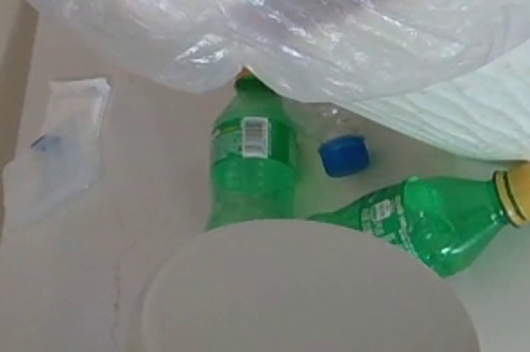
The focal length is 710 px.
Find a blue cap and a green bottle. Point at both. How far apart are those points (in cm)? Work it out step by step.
Blue cap: pixel (345, 157), depth ≈ 45.8 cm
Green bottle: pixel (441, 220), depth ≈ 38.0 cm
Offset in the image plane ≈ 5.6 cm
Depth offset = 45.8 - 38.0 = 7.8 cm
Total distance = sqrt(offset in the image plane^2 + depth offset^2) = sqrt(5.6^2 + 7.8^2) = 9.6 cm
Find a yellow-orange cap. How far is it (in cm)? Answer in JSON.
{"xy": [525, 194], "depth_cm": 36.5}
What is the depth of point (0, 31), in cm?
84.9
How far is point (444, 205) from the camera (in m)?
0.382
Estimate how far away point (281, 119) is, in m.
0.495
